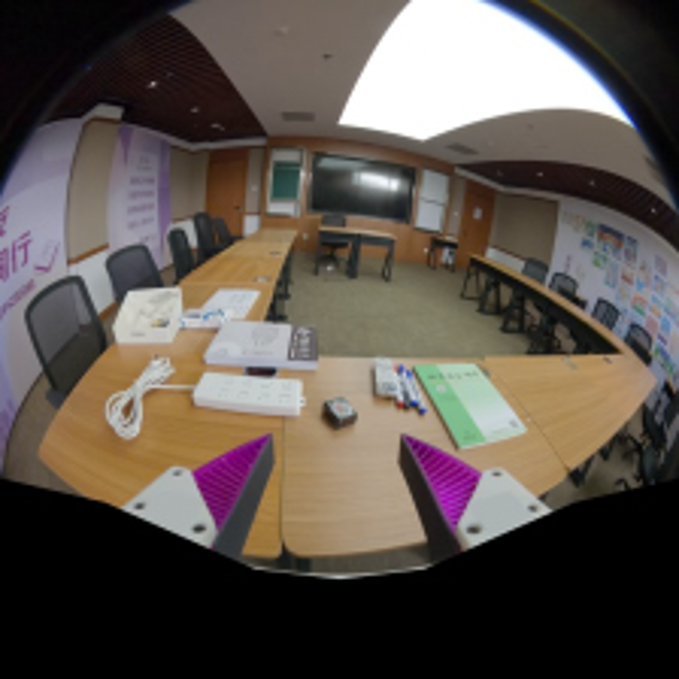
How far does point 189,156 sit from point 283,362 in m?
5.93

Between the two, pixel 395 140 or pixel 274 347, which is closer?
pixel 274 347

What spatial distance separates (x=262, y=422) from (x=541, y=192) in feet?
21.70

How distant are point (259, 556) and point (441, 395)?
0.50 metres

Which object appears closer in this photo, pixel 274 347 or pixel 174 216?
pixel 274 347

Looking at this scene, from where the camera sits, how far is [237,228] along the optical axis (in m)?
5.24

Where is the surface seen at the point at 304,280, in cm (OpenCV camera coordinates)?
(-51.2, -84.1, 376.9)

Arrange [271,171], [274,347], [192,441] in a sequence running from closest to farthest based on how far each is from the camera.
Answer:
[192,441] < [274,347] < [271,171]

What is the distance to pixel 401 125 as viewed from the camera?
2979 millimetres

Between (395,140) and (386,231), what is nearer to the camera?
(395,140)

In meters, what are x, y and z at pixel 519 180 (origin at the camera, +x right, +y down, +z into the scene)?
(3.863, -3.393, 3.860)

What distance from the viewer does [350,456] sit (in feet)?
1.39

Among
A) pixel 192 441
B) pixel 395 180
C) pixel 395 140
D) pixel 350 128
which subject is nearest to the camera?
pixel 192 441

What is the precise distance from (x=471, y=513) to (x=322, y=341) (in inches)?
87.67

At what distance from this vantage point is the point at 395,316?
294.4cm

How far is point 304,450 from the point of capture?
424mm

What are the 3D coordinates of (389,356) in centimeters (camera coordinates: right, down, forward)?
(41.4, 14.9, 219.4)

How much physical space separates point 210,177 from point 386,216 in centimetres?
407.3

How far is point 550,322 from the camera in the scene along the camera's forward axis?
2.32 m

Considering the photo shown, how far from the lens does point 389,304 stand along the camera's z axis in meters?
3.27

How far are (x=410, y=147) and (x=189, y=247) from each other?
4.71m

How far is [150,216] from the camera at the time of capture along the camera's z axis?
3.09 m

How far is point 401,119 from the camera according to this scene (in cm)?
271.6
